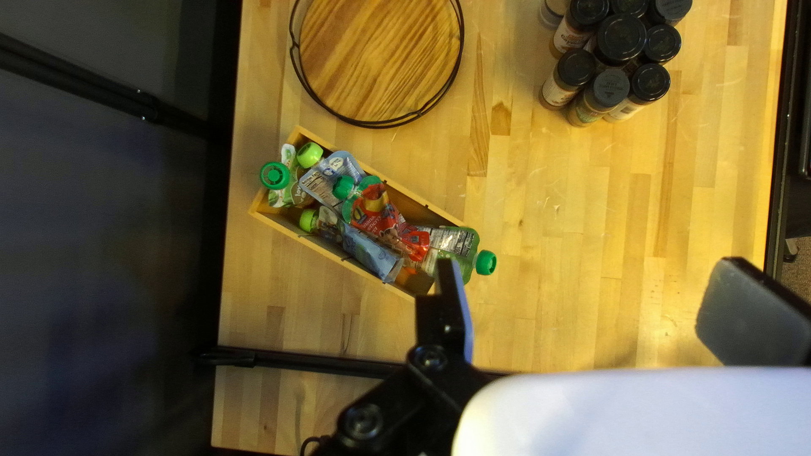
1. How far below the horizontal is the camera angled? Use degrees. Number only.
85
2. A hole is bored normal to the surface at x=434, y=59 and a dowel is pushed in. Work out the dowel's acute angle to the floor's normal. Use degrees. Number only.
1
